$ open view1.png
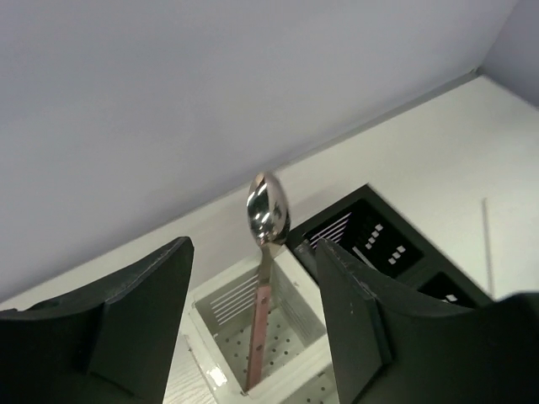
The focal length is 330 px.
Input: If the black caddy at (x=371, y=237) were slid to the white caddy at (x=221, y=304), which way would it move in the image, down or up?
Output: down
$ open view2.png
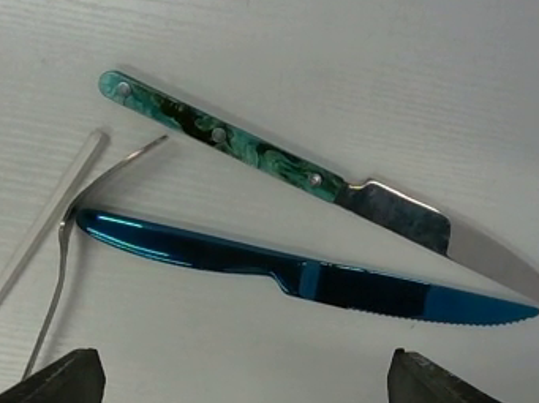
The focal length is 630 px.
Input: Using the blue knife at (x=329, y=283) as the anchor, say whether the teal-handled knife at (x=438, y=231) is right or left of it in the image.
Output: right
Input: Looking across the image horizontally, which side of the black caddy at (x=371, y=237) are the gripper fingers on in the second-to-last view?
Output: left
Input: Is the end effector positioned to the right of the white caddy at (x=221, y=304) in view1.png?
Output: Yes.
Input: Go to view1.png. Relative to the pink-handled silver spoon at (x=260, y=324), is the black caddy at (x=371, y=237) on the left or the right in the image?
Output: right
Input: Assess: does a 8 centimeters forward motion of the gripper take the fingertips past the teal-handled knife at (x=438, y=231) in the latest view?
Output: No.
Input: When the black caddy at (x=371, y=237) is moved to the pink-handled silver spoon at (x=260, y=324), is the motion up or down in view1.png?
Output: down
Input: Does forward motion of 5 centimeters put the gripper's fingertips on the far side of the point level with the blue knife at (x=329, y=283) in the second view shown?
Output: No.
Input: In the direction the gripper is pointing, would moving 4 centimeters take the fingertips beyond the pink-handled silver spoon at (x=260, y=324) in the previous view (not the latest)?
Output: Yes.
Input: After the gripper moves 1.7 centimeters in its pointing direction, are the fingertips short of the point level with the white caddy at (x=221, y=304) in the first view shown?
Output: Yes.
